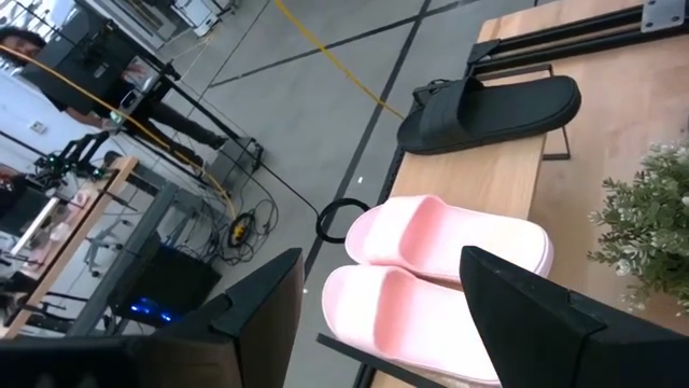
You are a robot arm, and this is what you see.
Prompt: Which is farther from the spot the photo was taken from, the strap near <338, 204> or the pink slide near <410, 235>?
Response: The strap is more distant.

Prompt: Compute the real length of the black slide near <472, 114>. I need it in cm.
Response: Roughly 24.1 cm at its longest.

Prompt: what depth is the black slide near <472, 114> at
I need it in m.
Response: That's 0.493 m.

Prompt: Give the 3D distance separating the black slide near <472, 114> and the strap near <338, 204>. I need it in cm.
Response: roughly 140.4 cm

